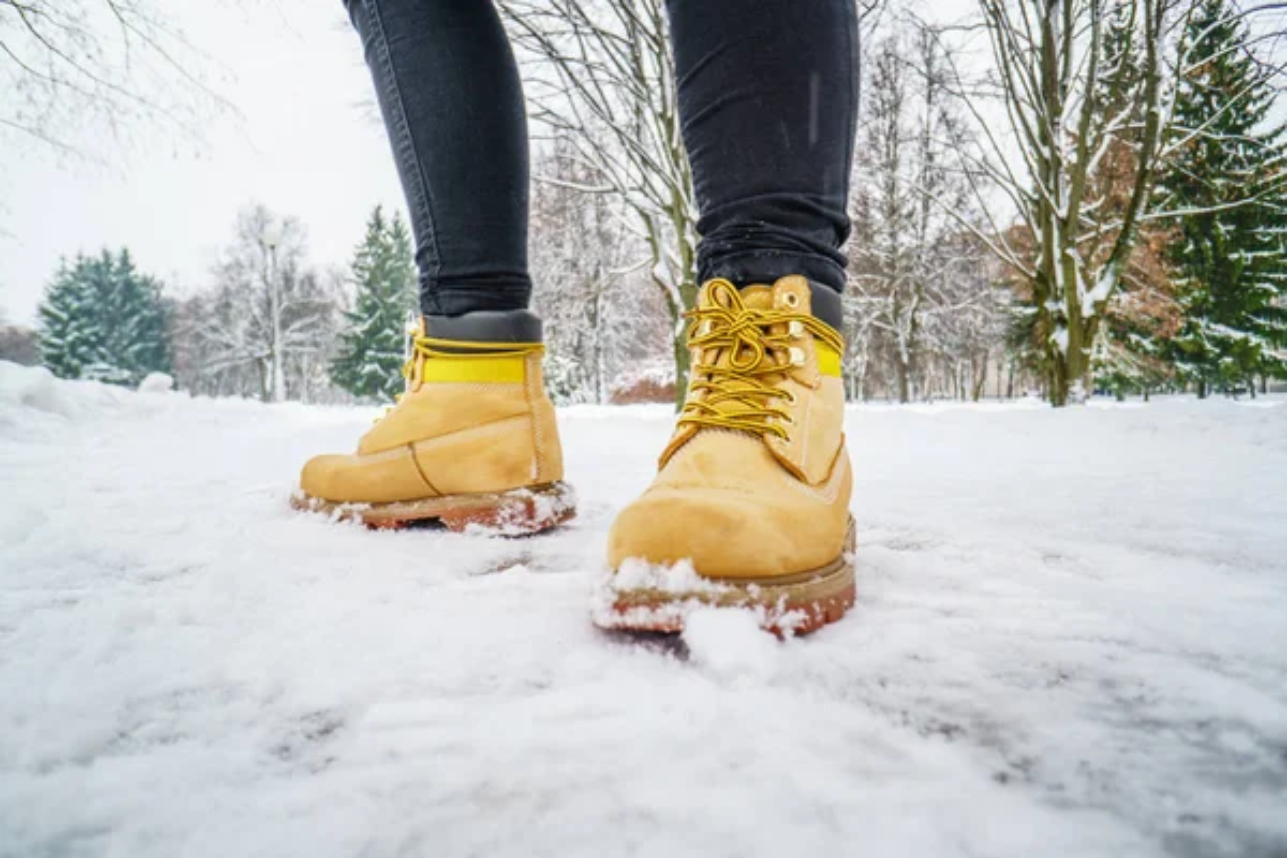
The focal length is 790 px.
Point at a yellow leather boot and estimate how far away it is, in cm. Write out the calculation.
Position in the image: (745, 475)
Endpoints: (681, 629), (796, 277)
Span in pixels = √((796 - 681)² + (629 - 277)²) = 370 px
Real span ≈ 20.7 cm
Depth = focal length · real span / span in pixels = 790 · 20.7 / 370 = 44.2 cm
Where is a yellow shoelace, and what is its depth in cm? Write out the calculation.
Position in the image: (745, 361)
Endpoints: (721, 427), (764, 309)
Span in pixels = √((764 - 721)² + (427 - 309)²) = 126 px
Real span ≈ 7.7 cm
Depth = focal length · real span / span in pixels = 790 · 7.7 / 126 = 48.3 cm
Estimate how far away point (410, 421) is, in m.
0.634
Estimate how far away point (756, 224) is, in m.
0.495
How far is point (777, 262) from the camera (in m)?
0.497
